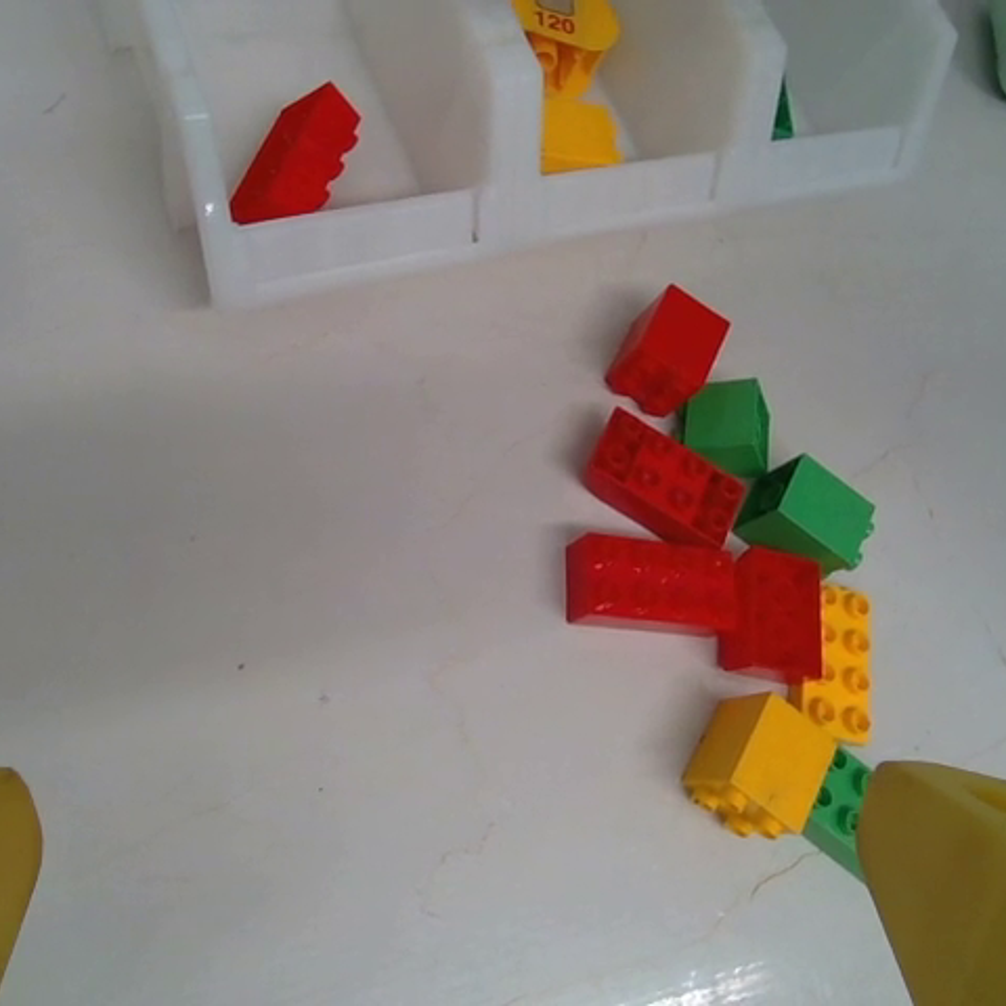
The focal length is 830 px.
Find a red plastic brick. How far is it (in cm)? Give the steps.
Pixel: (298, 158)
Opposite edges: (265, 142), (333, 180)
Apparent size = √((333 - 265)² + (180 - 142)²) = 78 px
Actual size ≈ 3.1 cm
Depth = focal length × actual size / apparent size = 830 × 3.1 / 78 = 33.0 cm
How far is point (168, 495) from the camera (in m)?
0.291
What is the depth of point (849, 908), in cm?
31.2
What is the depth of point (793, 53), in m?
0.442
